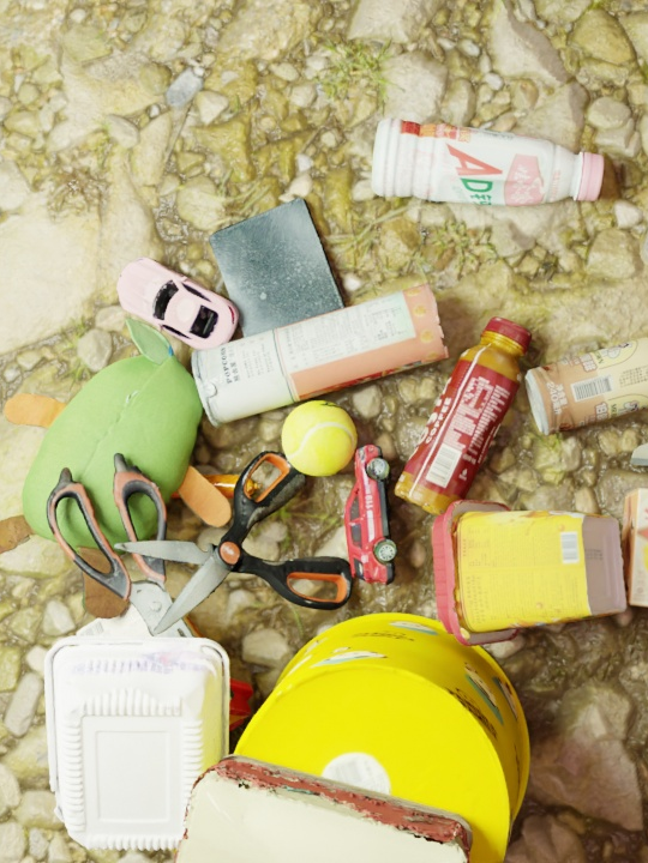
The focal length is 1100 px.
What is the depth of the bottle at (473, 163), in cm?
96.3
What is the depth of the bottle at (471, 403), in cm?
93.9
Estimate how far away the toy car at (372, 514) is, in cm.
94.2
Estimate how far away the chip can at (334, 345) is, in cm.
95.6
